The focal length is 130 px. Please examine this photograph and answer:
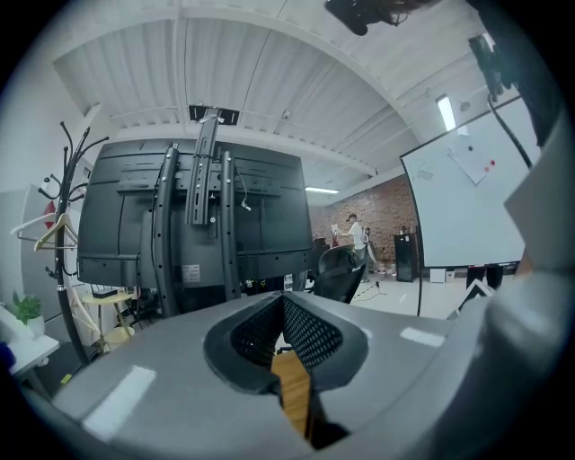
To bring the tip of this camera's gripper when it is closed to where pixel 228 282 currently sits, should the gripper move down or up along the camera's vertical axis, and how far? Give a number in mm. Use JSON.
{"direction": "down", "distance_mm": 106}

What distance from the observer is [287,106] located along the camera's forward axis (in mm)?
1368

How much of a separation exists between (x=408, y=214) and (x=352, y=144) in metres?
1.995

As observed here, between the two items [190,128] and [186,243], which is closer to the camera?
[186,243]

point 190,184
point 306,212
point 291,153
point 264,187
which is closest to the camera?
point 190,184

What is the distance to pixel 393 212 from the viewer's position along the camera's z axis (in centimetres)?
271.7

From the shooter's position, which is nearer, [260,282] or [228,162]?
[228,162]

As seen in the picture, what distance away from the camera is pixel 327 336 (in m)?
0.062

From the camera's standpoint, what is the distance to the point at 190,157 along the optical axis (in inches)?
15.82

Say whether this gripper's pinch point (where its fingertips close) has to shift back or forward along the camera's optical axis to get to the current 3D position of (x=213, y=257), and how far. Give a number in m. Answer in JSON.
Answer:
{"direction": "forward", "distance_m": 0.314}

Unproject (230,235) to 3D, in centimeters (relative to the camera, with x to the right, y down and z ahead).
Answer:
(-16.0, 2.2, 38.4)

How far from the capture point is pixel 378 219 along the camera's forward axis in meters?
3.021

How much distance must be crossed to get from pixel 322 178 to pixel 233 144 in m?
3.072

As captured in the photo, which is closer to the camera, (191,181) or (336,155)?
(191,181)

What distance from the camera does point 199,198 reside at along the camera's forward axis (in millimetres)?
394

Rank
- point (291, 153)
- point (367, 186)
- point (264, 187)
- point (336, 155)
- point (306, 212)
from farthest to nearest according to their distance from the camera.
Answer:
point (367, 186), point (336, 155), point (291, 153), point (306, 212), point (264, 187)

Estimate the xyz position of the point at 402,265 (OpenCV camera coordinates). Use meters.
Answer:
(2.391, 0.753, 2.178)

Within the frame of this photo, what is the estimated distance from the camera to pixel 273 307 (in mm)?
94

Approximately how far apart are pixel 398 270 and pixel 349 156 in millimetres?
2579

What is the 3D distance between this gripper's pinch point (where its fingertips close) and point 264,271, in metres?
0.427

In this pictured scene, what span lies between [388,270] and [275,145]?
11.760 ft

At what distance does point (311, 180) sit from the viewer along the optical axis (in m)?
3.318

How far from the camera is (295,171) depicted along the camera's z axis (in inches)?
26.84

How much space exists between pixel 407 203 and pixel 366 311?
3.663m

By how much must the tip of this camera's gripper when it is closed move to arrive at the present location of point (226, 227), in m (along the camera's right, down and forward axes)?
(-0.179, -0.055, 0.274)

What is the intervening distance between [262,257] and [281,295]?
433 mm

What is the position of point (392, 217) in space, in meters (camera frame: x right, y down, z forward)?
(2.566, -0.251, 2.737)
